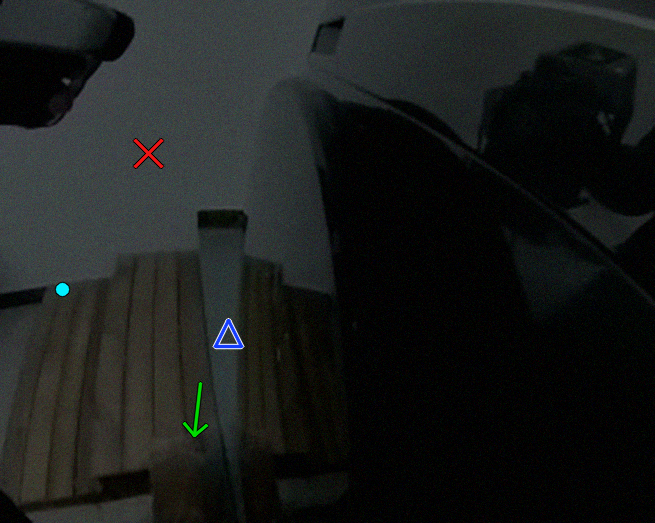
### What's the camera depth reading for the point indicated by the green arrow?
72.5cm.

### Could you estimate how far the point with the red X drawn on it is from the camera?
128.6cm.

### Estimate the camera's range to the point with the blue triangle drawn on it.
113.0cm.

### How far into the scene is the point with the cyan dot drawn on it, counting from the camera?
129.5cm.

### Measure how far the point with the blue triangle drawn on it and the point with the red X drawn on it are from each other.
75.7cm.

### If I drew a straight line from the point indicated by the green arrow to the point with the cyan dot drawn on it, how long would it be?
103.3cm.

